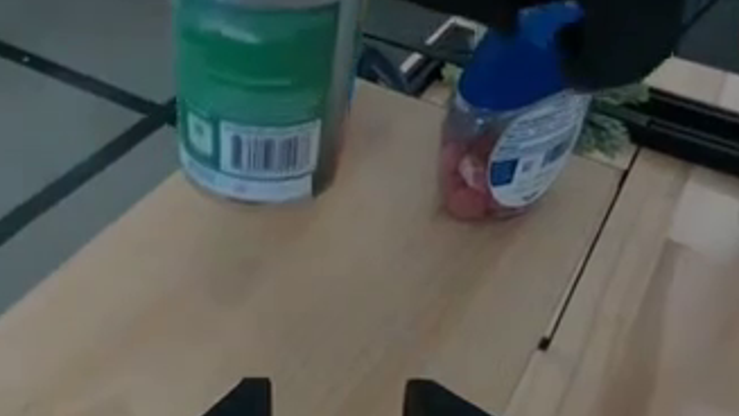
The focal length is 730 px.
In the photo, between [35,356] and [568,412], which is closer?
[35,356]

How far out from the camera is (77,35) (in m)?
2.405

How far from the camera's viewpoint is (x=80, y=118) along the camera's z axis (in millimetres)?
2063

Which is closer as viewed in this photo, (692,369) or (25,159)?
(692,369)

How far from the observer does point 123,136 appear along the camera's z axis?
6.625 feet

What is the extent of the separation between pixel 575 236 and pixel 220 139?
19.3 centimetres

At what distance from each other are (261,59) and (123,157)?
6.063 feet

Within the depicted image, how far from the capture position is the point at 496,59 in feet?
1.052

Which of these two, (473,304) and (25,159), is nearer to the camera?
(473,304)

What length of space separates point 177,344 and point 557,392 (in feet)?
0.920

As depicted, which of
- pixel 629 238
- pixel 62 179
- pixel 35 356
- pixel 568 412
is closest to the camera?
pixel 35 356

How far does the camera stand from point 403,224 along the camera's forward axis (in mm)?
359

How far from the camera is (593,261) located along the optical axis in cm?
57.6

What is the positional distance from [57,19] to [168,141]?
82.1 cm

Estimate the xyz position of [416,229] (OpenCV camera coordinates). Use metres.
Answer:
(0.022, 0.011, 0.357)

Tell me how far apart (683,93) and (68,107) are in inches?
70.99

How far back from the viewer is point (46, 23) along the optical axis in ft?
8.037

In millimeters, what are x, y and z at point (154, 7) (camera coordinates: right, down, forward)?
(-764, -706, 2605)

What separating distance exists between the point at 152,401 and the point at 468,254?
160 millimetres

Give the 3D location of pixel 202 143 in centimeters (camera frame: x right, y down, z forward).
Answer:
(-5.8, -2.2, 25.3)

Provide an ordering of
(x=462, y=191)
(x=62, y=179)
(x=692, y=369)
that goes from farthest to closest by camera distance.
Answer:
1. (x=62, y=179)
2. (x=692, y=369)
3. (x=462, y=191)

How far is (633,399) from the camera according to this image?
1.570 ft

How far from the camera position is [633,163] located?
677 millimetres
